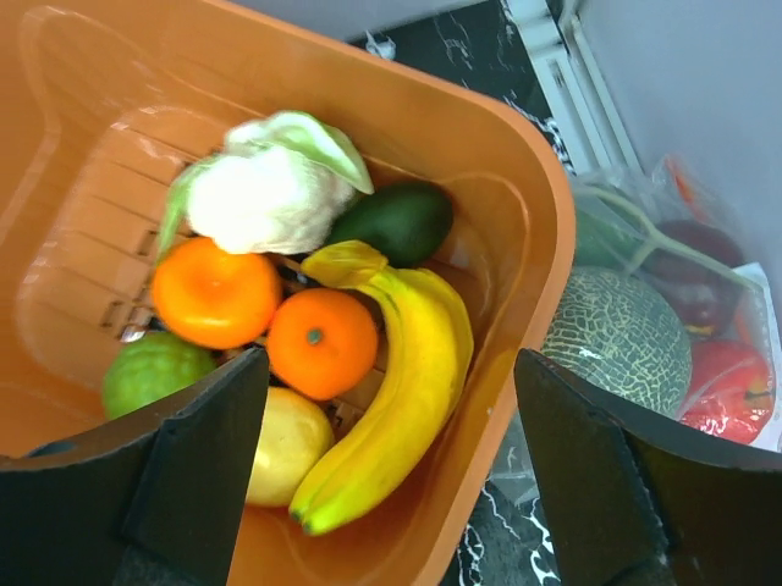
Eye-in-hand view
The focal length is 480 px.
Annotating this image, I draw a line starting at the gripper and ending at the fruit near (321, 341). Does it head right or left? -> left
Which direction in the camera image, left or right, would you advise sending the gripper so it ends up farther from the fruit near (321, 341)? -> right
